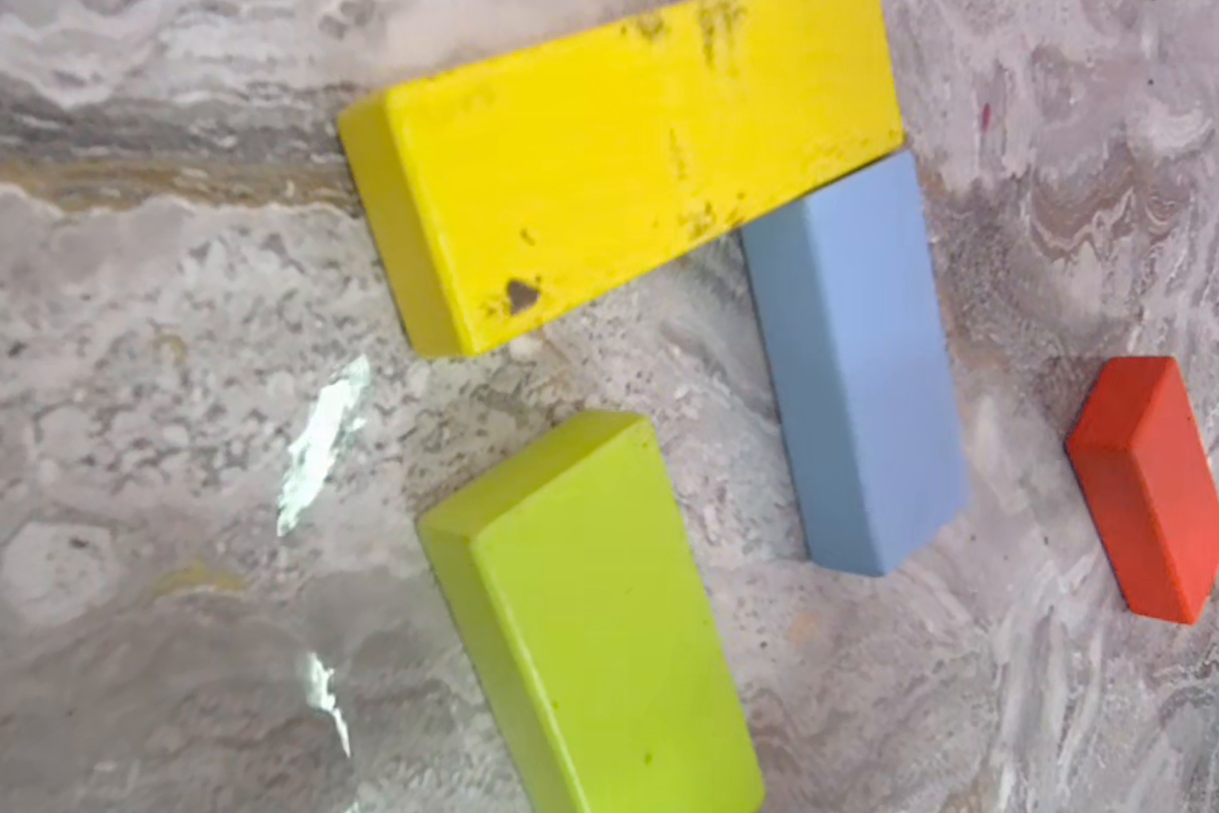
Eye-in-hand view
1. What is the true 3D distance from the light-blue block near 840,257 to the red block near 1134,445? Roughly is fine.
The real-world distance between the light-blue block near 840,257 and the red block near 1134,445 is approximately 0.11m.
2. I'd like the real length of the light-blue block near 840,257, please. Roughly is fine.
The longest measurement of the light-blue block near 840,257 is around 0.06m.
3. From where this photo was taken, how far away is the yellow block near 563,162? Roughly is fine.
The distance from the camera to the yellow block near 563,162 is 0.11m.
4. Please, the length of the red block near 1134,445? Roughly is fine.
At full length, the red block near 1134,445 measures close to 0.07m.
